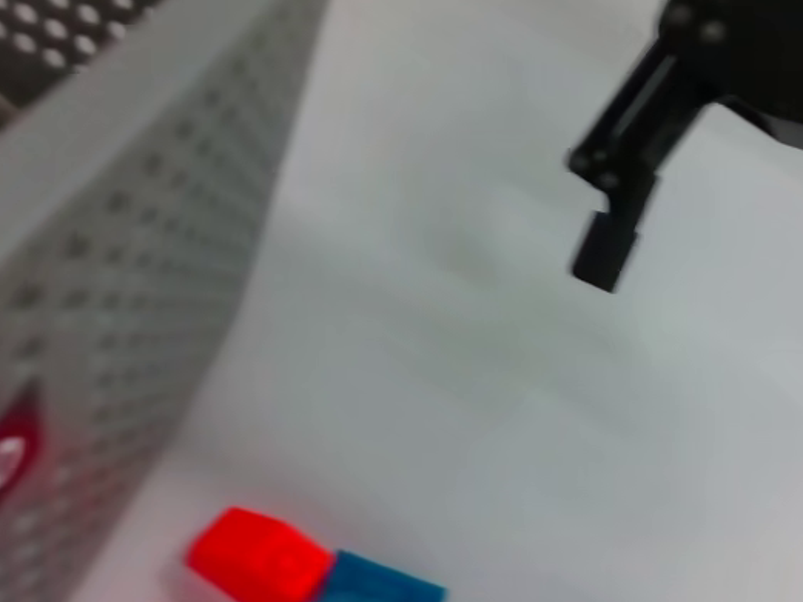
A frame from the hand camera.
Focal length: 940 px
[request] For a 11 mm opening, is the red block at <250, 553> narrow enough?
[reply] Nope.
